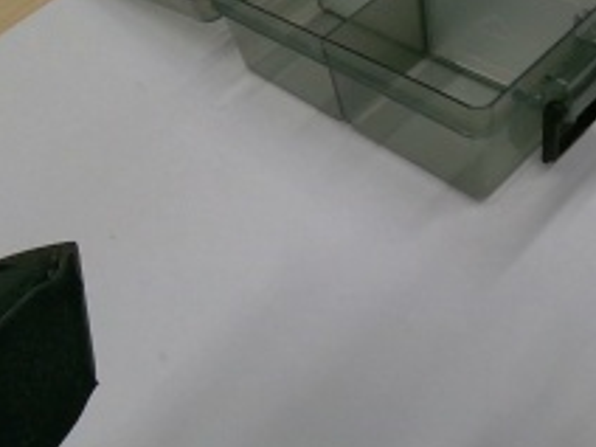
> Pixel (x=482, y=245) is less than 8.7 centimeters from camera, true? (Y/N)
N.
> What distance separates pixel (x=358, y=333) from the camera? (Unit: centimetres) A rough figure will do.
18 centimeters.
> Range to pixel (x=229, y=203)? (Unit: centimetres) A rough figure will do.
23 centimeters.
